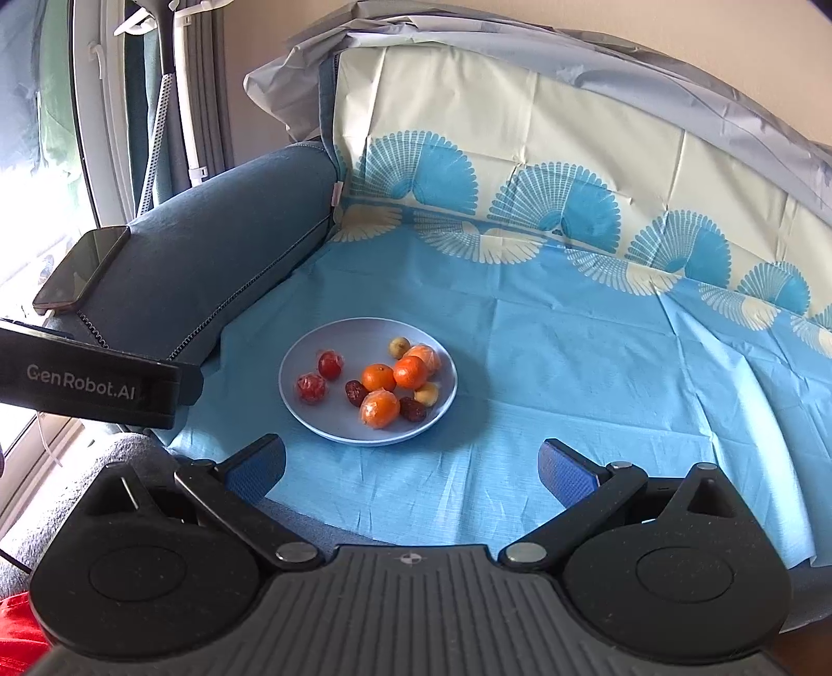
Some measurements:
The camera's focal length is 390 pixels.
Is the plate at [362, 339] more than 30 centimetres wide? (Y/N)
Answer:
N
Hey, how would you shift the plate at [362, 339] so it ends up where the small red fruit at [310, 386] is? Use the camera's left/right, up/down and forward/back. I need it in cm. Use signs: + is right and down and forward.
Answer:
(-4.5, +5.2, -8.8)
